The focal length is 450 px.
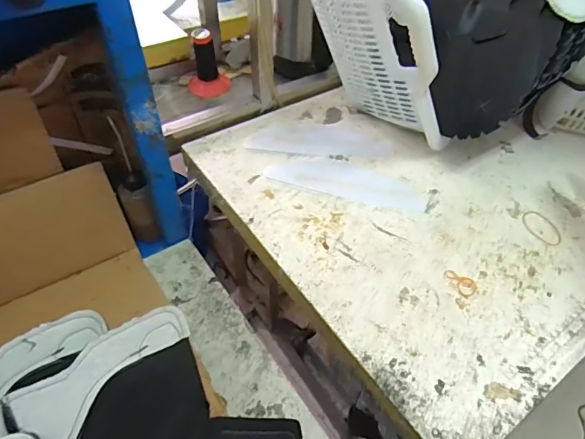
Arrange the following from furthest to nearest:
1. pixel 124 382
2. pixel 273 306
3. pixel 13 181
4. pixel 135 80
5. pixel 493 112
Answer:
pixel 273 306, pixel 493 112, pixel 13 181, pixel 135 80, pixel 124 382

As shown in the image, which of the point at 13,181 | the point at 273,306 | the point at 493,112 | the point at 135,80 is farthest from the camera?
the point at 273,306

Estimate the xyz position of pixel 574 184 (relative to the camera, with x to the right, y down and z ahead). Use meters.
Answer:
(0.407, -0.050, 0.625)

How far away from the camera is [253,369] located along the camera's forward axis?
1.674 feet

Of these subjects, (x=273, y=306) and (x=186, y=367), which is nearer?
(x=186, y=367)

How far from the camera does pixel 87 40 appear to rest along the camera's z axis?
471mm

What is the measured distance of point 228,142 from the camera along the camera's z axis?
666 millimetres

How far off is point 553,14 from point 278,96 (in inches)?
15.84

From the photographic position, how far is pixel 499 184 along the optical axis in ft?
2.027

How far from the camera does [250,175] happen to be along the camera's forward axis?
0.621 metres

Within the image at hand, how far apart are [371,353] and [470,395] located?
0.329ft

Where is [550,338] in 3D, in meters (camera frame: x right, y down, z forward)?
(0.274, 0.126, 0.460)

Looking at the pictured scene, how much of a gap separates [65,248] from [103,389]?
292mm

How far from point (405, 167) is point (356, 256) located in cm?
17.8

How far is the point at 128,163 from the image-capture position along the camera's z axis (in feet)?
1.848

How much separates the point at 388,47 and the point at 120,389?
0.475 m

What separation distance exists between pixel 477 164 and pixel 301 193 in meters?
0.269

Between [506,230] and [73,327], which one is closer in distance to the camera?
[73,327]

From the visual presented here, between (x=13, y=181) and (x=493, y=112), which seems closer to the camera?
(x=13, y=181)

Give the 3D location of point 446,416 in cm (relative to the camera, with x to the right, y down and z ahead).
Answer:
(14.2, 18.2, 40.6)

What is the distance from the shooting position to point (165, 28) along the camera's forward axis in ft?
3.075

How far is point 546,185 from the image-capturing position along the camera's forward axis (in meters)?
0.624

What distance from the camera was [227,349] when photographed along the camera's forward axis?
52.8cm
